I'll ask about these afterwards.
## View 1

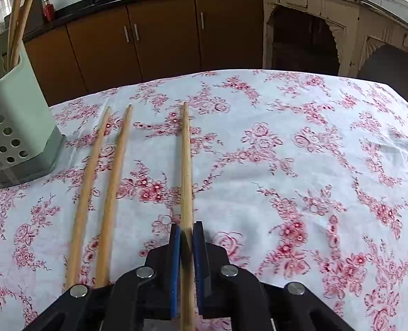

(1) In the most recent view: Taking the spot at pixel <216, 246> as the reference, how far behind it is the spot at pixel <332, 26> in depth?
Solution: 16.6 in.
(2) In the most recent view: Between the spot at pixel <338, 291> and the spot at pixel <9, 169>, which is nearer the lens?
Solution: The spot at pixel <338, 291>.
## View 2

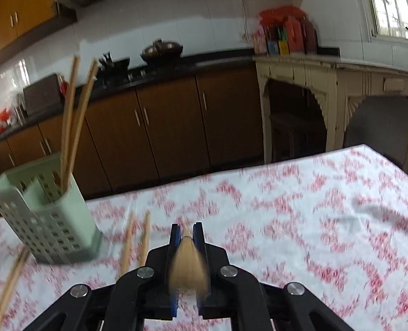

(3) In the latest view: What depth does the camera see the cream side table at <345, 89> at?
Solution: 23.0 in.
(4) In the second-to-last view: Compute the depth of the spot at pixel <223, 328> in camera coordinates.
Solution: 3.4 in.
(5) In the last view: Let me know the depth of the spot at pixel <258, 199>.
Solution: 12.9 in.
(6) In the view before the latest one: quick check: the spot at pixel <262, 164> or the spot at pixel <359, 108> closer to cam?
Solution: The spot at pixel <262, 164>.
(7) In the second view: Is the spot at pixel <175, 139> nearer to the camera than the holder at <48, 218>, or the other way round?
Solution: The holder at <48, 218>.
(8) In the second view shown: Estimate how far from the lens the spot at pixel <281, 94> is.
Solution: 53.0 in.
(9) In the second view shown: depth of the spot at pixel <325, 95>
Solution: 25.9 in.
